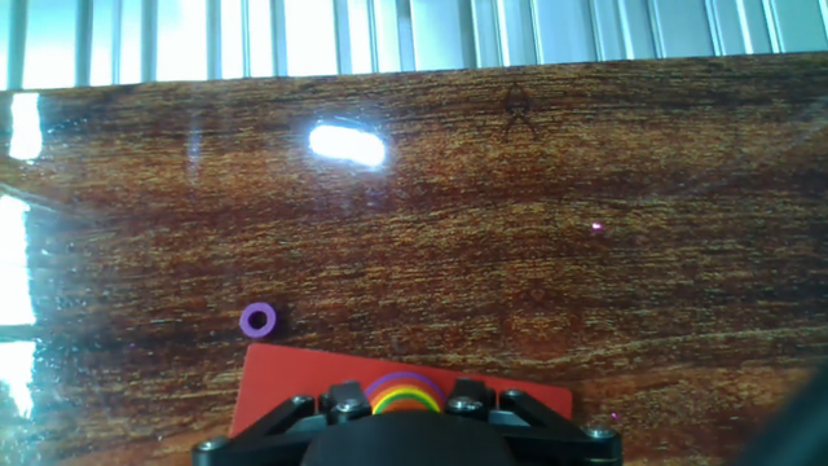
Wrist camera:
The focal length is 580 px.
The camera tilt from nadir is 12°.
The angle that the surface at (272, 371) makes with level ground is 1°.
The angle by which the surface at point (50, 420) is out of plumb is 90°.
